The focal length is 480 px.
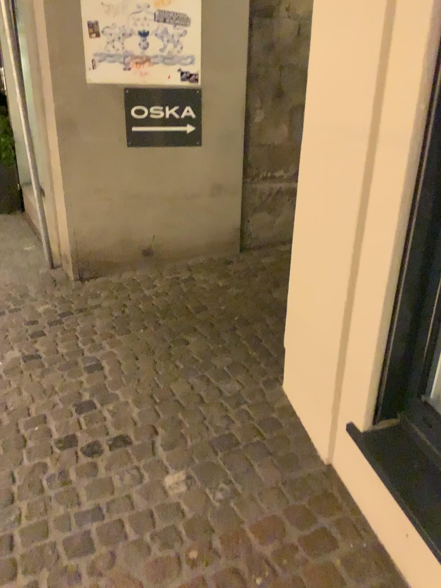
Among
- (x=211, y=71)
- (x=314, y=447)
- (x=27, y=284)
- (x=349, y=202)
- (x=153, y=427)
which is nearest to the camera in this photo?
(x=349, y=202)

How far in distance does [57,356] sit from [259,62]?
259 centimetres

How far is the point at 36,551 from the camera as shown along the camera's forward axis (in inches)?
59.4

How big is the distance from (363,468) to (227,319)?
1537 millimetres

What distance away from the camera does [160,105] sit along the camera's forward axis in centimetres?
349

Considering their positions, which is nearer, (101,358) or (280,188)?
(101,358)

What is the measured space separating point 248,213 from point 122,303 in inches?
54.8

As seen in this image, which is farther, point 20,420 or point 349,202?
point 20,420

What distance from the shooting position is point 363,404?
1551mm

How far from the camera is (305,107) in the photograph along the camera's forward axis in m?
1.71

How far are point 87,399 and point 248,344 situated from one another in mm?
910

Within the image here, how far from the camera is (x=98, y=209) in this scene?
3.66 metres

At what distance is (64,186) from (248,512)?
270 centimetres

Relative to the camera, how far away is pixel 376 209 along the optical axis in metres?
1.40

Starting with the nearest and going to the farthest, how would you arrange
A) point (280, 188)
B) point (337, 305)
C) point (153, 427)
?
1. point (337, 305)
2. point (153, 427)
3. point (280, 188)

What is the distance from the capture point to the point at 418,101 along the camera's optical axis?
1179mm

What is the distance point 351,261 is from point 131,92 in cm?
252

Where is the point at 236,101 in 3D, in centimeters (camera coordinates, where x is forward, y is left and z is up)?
(363, -13, 140)

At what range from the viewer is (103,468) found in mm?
1823

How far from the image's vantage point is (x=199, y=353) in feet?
8.61

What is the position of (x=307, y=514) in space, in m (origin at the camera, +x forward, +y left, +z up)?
(1.61, -0.29, -0.76)

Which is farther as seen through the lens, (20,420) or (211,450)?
(20,420)

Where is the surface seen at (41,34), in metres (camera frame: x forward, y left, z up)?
(3.43, 1.26, 1.80)
